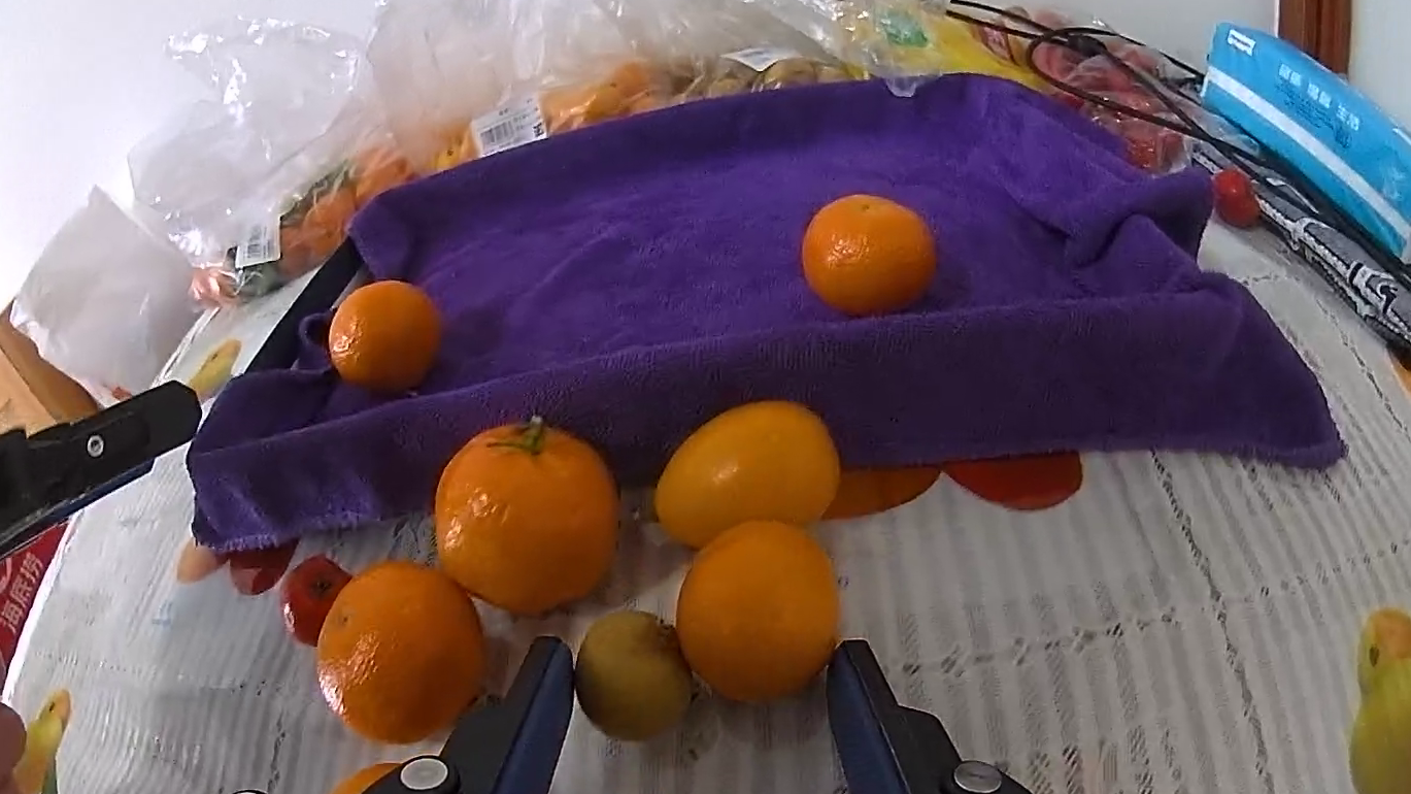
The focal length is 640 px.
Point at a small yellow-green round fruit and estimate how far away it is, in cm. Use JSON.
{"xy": [633, 675], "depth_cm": 10.9}
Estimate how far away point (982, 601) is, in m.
0.127
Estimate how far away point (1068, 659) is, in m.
0.114
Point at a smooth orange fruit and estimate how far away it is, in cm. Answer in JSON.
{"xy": [757, 611], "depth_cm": 10.3}
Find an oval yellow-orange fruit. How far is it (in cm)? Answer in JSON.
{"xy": [748, 472], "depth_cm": 12.7}
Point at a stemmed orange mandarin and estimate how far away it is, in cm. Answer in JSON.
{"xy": [527, 519], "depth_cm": 12.7}
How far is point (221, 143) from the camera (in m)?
0.256
